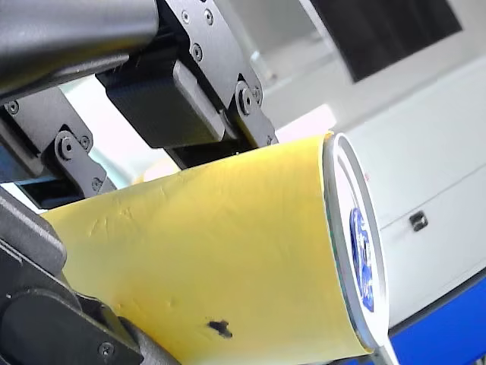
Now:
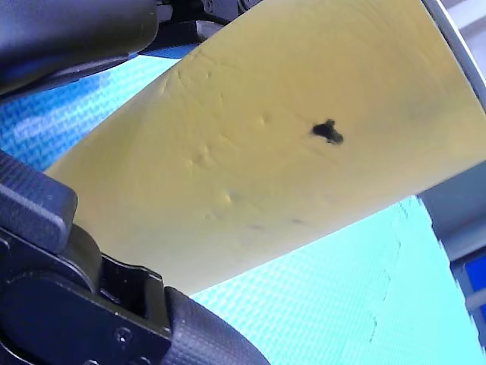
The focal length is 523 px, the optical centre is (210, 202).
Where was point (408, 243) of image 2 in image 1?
out of view
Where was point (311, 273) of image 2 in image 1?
out of view
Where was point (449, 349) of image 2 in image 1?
out of view
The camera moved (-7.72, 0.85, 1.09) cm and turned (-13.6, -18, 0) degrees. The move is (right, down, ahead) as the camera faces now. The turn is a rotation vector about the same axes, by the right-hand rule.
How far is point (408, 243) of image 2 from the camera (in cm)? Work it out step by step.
Match in image 1: out of view, so can't triangulate
Depth ≈ 43.1 cm
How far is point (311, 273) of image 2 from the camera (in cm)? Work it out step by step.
Match in image 1: out of view, so can't triangulate
Depth ≈ 29.9 cm
